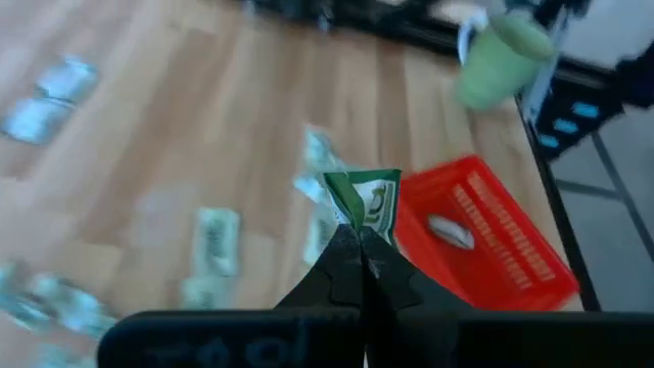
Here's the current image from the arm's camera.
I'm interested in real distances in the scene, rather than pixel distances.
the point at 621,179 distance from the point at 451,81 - 218.4 centimetres.
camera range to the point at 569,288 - 29.2 centimetres.
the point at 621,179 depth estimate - 198.3 centimetres.
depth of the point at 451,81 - 49.2 centimetres.
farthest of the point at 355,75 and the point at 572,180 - The point at 572,180.
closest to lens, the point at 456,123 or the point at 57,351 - The point at 57,351.
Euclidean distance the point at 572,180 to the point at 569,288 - 196.7 centimetres.
